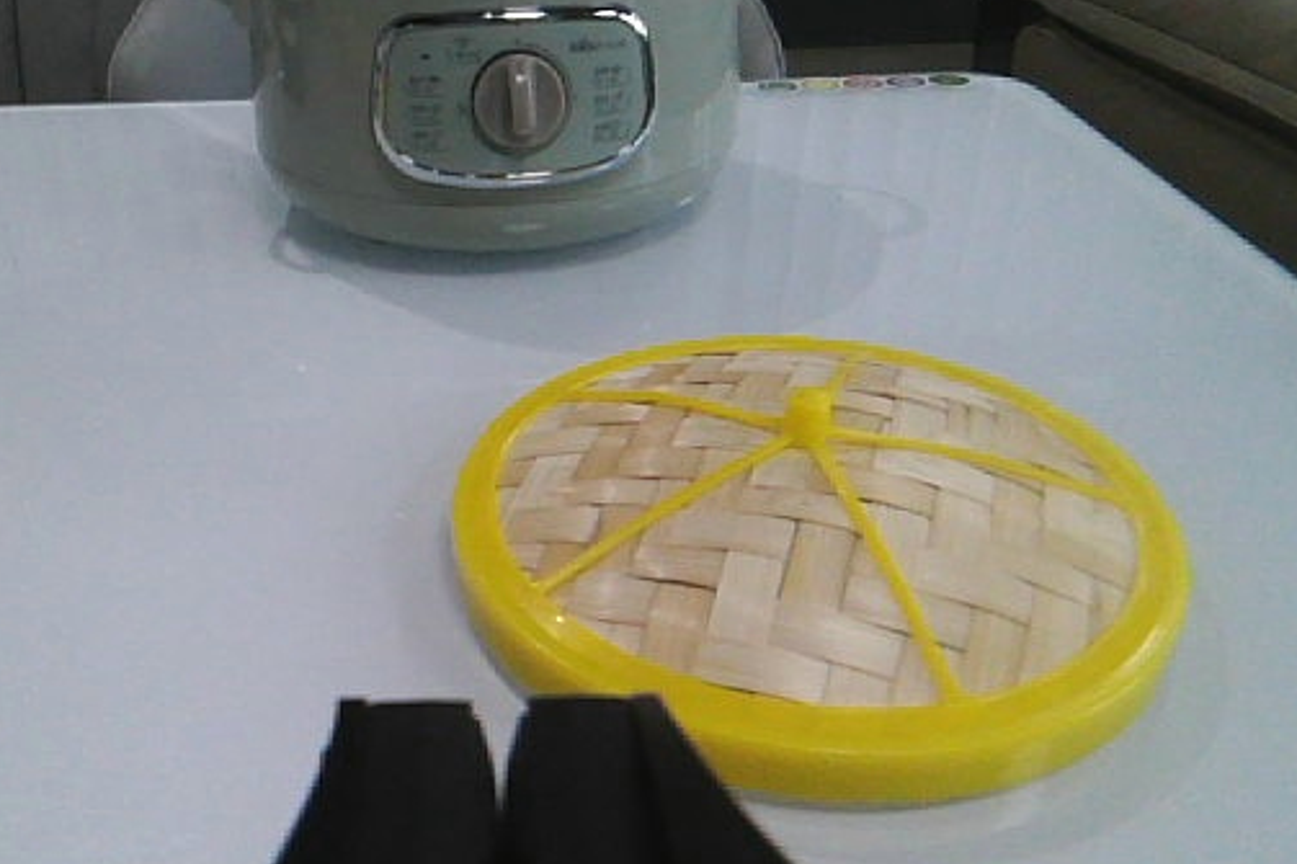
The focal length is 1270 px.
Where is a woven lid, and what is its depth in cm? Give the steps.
Pixel: (831, 558)
Edge pixels: (453, 534), (1185, 607)
Size in the image = sqrt((1185 - 453)^2 + (607 - 534)^2) = 736 px
Actual size: about 20.5 cm
Depth = focal length * actual size / size in the image = 1270 * 20.5 / 736 = 35.4 cm
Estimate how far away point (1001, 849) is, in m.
0.306
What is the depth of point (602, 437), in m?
0.414
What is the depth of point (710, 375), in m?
0.448
